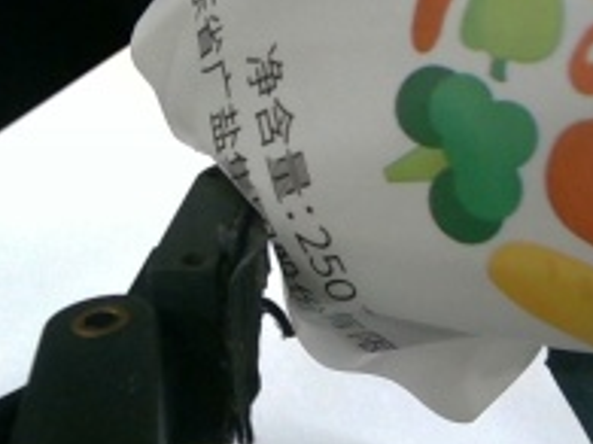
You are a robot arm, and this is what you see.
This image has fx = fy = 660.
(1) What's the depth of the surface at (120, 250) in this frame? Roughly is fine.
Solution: 0.28 metres
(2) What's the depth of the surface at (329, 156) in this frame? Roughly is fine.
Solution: 0.08 metres
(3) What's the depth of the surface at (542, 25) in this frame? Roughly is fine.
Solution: 0.06 metres
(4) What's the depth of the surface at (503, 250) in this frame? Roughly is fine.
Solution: 0.07 metres
